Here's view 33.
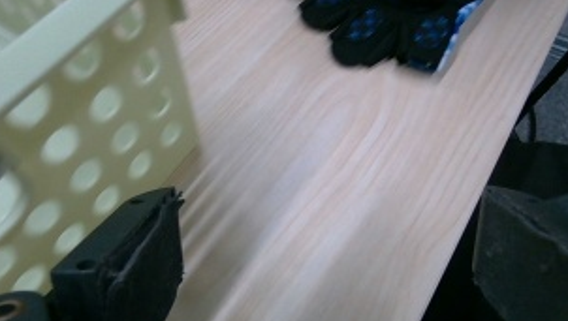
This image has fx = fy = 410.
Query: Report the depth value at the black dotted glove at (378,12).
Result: 193 mm
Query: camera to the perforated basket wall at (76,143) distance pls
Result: 102 mm
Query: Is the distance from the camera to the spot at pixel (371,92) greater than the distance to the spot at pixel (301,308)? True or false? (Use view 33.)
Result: true
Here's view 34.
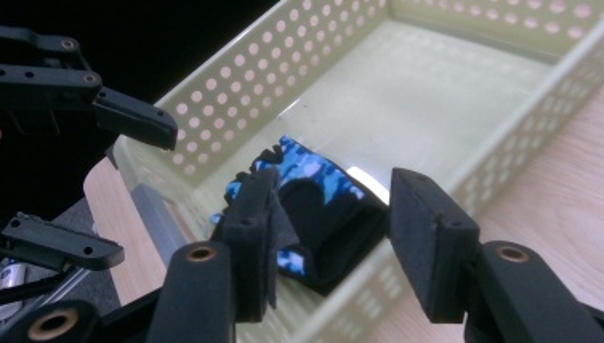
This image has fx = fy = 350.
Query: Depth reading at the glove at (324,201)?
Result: 228 mm
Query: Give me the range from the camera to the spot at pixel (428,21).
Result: 320 mm
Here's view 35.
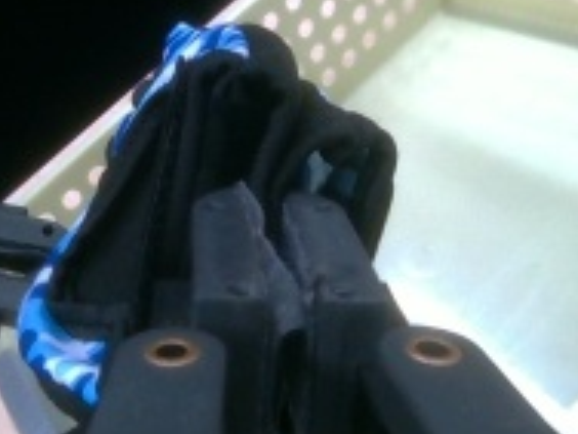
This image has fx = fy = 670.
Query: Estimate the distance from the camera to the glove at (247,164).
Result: 100 mm
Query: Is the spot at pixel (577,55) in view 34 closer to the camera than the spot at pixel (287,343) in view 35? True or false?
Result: false
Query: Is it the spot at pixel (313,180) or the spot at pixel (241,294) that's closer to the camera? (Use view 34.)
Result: the spot at pixel (241,294)
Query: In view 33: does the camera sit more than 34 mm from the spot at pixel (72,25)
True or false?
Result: true
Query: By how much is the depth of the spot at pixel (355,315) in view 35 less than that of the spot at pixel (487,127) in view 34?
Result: 167 mm
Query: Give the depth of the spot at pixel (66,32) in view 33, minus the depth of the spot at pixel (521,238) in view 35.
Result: -197 mm
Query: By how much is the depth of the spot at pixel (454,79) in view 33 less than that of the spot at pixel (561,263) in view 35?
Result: 80 mm
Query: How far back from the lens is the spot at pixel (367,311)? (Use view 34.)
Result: 171 mm
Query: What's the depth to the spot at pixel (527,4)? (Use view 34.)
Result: 244 mm
